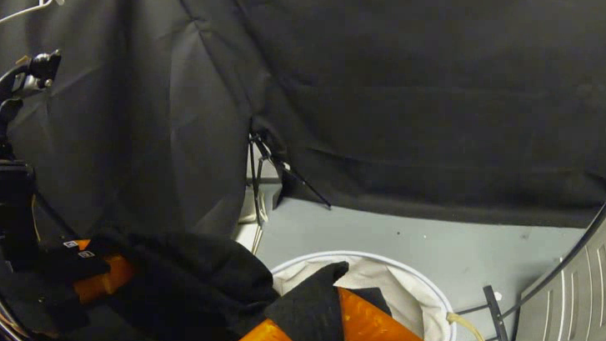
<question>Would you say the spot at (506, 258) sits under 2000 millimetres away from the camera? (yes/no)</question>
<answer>yes</answer>
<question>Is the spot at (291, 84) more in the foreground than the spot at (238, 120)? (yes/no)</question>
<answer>yes</answer>
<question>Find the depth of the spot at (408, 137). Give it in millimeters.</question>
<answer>854 millimetres</answer>
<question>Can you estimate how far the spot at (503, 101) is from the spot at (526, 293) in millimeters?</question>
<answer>704 millimetres</answer>
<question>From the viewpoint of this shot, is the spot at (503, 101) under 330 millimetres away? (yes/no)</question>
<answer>no</answer>
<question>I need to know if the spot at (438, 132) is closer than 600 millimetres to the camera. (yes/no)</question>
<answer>no</answer>
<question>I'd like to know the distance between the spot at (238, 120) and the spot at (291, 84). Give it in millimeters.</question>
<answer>292 millimetres</answer>
